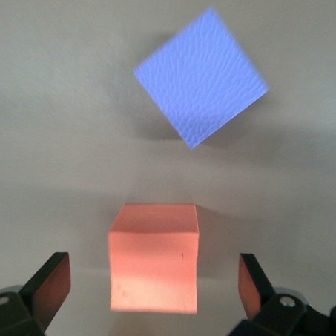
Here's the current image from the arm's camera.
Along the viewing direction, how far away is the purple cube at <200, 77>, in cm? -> 17 centimeters
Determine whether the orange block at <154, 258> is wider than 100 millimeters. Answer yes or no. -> no
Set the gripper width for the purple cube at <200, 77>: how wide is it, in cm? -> 6 centimeters
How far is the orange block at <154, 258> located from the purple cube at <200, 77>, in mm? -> 127 millimeters
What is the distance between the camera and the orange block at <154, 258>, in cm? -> 20 centimeters
